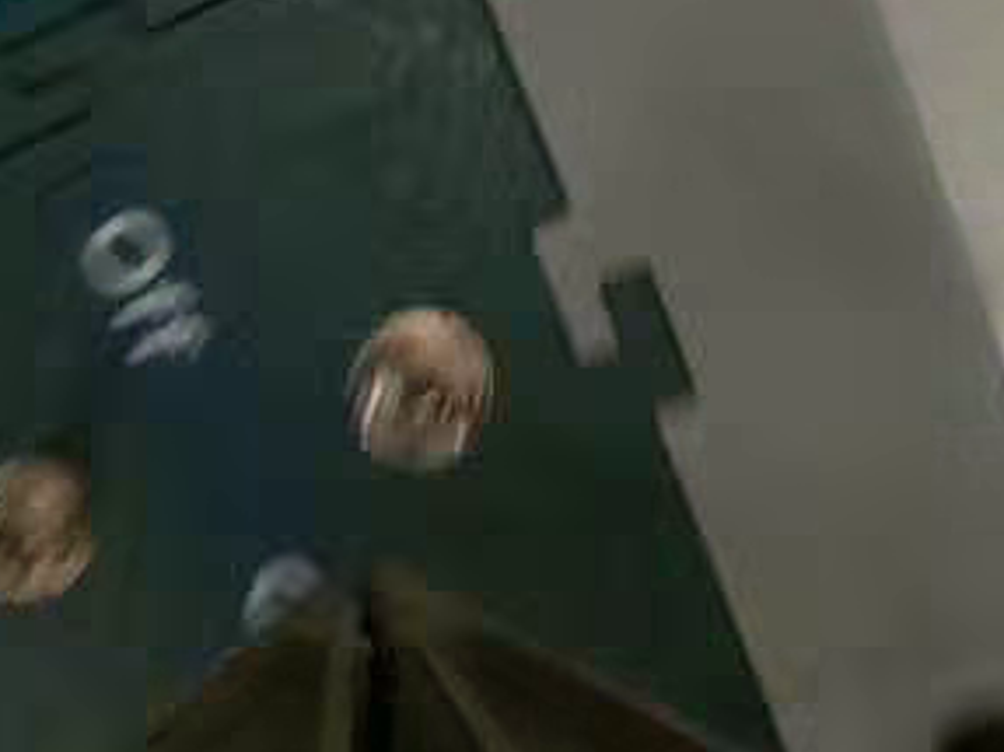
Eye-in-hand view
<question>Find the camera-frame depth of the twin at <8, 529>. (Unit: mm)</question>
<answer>188 mm</answer>
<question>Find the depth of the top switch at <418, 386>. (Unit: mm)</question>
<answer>174 mm</answer>
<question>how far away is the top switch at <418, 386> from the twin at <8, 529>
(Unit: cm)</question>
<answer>6 cm</answer>
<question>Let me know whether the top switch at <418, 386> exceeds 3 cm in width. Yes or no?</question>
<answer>no</answer>
